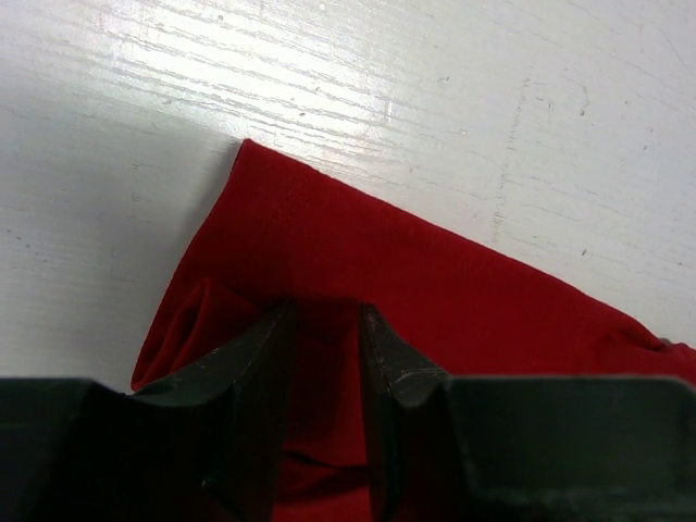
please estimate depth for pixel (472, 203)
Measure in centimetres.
16.8 cm.
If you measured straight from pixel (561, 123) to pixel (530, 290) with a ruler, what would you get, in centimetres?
7.0 cm.
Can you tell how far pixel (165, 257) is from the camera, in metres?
0.134 m.
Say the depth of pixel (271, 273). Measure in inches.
5.6 in.
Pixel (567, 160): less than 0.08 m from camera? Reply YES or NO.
NO.
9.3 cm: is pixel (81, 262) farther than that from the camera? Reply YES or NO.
YES.
